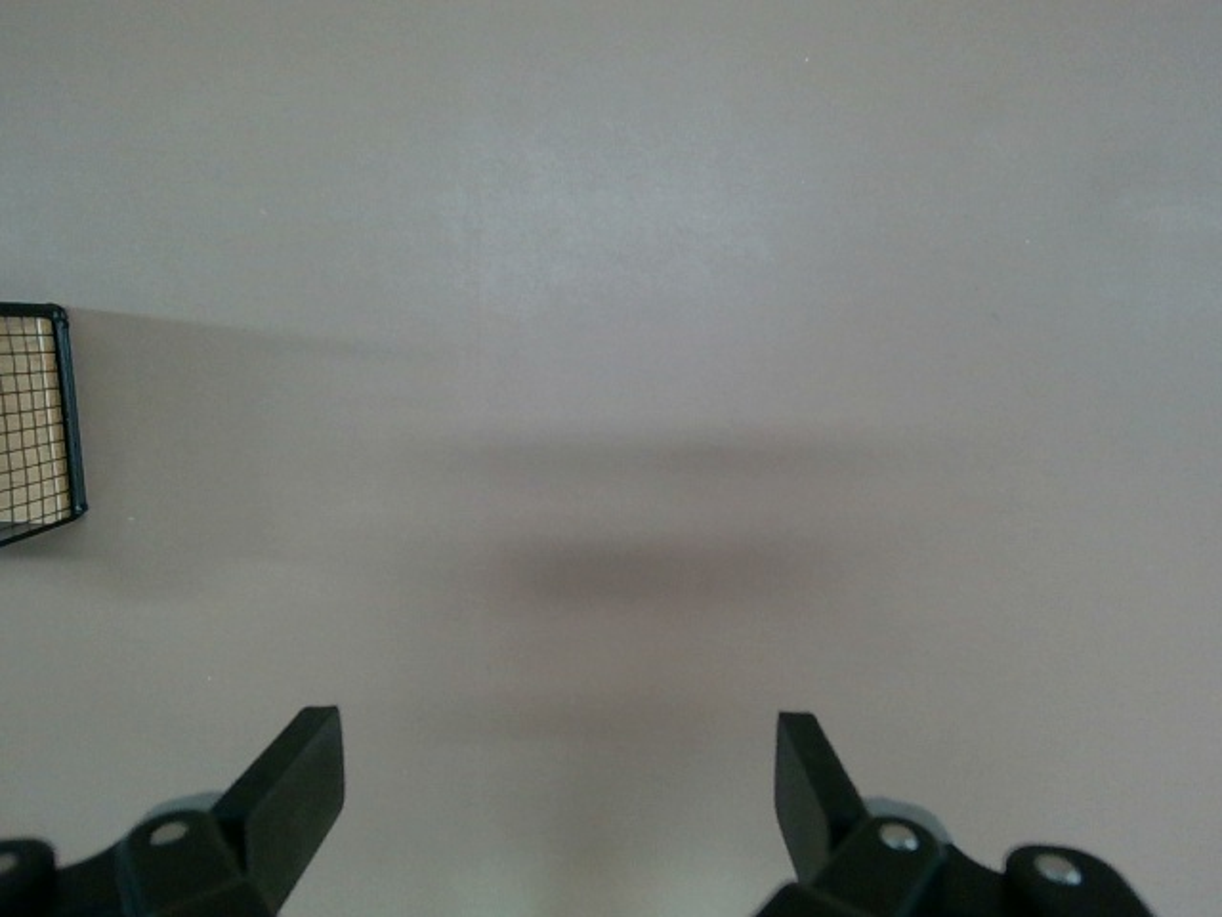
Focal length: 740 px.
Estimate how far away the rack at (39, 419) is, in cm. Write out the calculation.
Physical size ≈ 16.3 cm
Opposite edges: (43, 304), (43, 532)
Apparent size = 532 - 304 = 228 px
Distance from the camera = focal length * physical size / apparent size = 740 * 16.3 / 228 = 52.9 cm
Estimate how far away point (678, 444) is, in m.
0.55
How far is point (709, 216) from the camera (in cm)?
51.9
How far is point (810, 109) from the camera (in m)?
0.51
